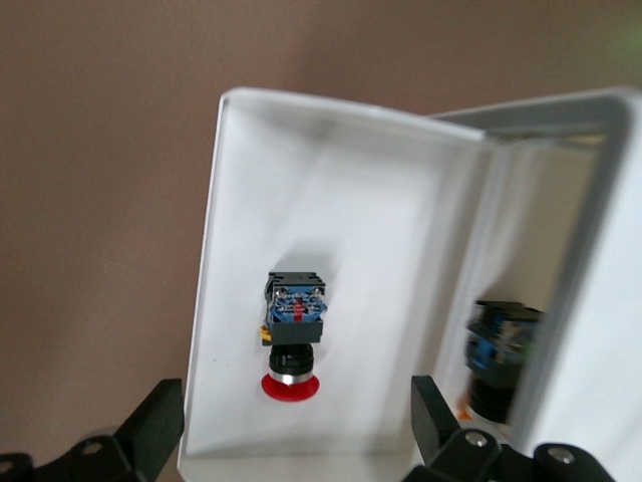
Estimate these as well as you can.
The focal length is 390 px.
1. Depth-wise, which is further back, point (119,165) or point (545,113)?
Point (119,165), it's more distant.
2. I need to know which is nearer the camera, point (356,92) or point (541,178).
I'd say point (541,178).
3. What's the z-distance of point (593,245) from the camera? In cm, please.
About 13.9 cm from the camera.
